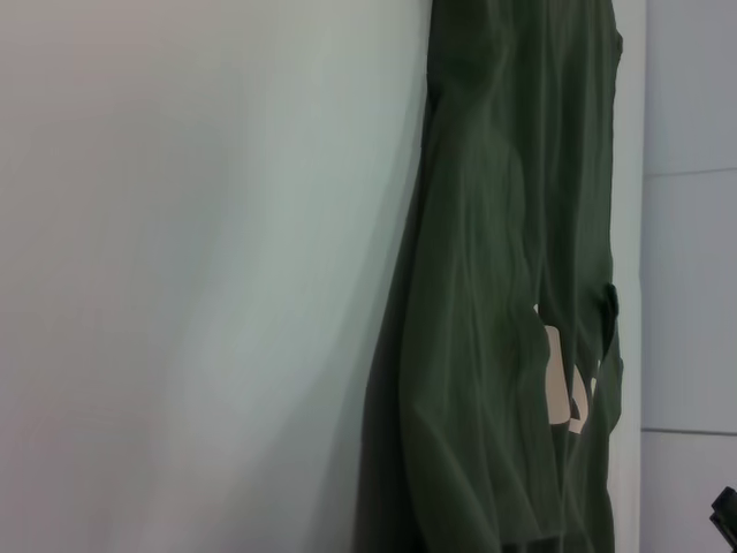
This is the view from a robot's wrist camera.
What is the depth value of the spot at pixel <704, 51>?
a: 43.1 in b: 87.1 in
a
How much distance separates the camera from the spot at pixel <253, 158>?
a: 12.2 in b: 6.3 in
b
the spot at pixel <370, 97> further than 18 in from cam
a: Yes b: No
b
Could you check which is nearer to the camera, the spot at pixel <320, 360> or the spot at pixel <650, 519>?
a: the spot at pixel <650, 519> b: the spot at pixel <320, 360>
b
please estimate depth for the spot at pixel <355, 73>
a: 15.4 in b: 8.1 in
b
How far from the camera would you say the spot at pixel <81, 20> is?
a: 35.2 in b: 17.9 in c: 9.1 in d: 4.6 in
d
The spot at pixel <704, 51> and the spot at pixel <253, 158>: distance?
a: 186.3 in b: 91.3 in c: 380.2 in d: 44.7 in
d
